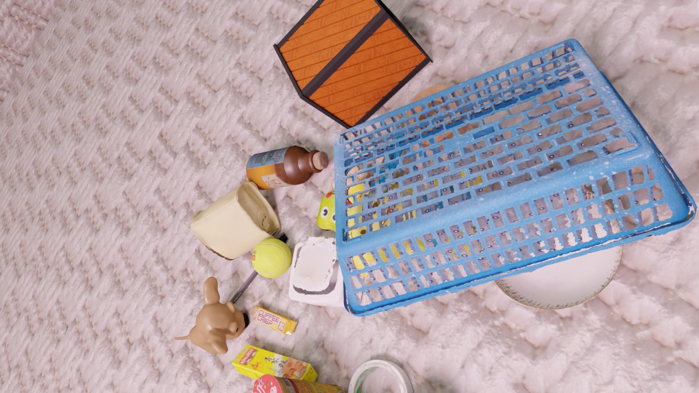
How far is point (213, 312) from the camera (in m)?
0.798
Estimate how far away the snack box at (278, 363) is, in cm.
77.6
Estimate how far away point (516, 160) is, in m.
0.521
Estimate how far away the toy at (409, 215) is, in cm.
67.6
